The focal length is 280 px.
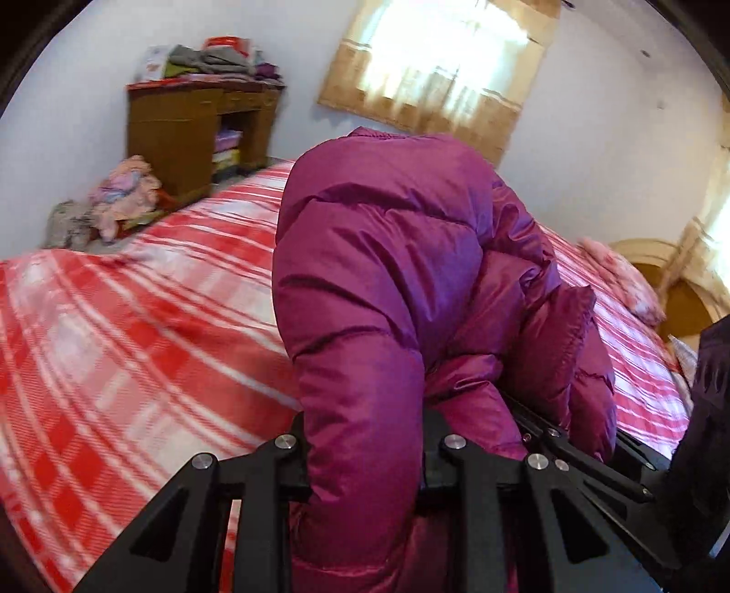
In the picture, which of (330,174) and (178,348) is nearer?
(330,174)

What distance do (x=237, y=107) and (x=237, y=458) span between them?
1983 millimetres

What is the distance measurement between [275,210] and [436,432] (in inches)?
15.96

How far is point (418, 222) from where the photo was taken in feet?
0.382

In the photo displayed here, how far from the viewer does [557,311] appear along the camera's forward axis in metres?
0.132

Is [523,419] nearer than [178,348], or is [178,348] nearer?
[523,419]

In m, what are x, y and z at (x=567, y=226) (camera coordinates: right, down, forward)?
(1.771, -0.788, 1.959)

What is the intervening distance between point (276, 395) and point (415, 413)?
0.147 meters

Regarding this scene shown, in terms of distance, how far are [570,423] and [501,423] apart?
5.5 cm

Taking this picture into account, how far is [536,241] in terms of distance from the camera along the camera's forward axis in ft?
0.459

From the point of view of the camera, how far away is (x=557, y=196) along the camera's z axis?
183.6 centimetres

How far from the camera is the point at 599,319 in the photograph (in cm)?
57.1

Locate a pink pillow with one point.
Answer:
(630,283)

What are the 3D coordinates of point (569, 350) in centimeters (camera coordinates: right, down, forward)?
(10.6, 1.8, 12.1)

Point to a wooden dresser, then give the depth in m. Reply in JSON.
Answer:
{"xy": [196, 132], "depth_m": 1.085}

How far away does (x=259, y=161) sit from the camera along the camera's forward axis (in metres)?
1.916

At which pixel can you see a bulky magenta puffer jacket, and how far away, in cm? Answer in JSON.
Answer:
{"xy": [402, 292], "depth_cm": 10.6}

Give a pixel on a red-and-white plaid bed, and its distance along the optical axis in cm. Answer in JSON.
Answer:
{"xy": [137, 347], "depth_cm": 18.0}

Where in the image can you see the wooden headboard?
(685,292)

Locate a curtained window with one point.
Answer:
[438,64]

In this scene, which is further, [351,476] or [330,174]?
[330,174]

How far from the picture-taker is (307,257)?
4.04 inches

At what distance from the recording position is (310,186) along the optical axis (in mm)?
121
